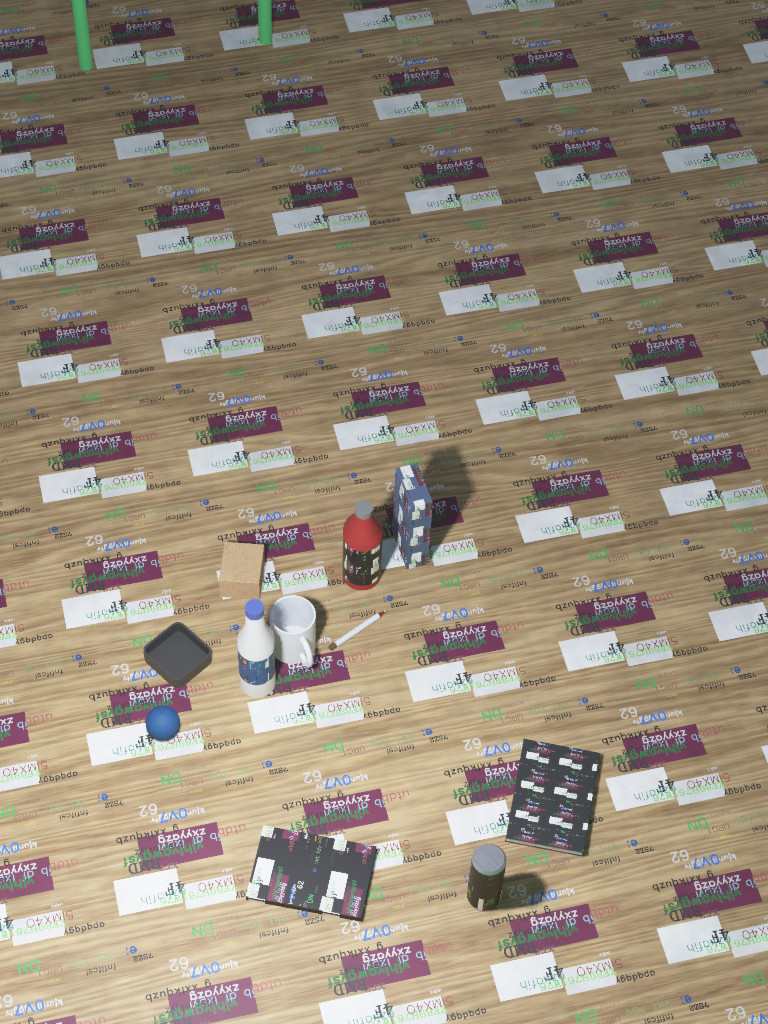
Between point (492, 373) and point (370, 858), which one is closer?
point (370, 858)

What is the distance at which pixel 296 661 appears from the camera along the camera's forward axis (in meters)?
3.50

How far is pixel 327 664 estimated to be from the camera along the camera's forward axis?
3507 millimetres

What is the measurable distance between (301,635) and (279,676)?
97 mm

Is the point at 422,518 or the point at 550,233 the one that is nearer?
the point at 422,518

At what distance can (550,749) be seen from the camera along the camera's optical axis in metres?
3.41

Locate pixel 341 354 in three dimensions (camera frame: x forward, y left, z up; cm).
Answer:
(390.0, 7.9, 29.4)

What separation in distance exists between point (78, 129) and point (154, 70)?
0.746 feet

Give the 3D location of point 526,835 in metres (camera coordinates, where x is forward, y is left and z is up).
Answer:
(3.316, -0.227, -0.514)

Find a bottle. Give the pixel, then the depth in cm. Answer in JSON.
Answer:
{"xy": [362, 548], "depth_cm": 349.1}

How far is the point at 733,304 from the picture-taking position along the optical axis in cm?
400.0

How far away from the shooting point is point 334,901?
3242mm

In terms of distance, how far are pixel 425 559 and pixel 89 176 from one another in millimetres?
1131

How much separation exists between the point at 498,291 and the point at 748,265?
496 millimetres

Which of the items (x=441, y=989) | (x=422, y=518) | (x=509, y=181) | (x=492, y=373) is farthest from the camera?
(x=509, y=181)

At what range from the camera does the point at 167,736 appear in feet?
11.10

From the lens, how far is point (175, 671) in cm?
348.7

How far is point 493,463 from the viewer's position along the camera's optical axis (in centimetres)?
376.2

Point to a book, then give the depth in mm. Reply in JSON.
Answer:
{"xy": [311, 873], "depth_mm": 3269}
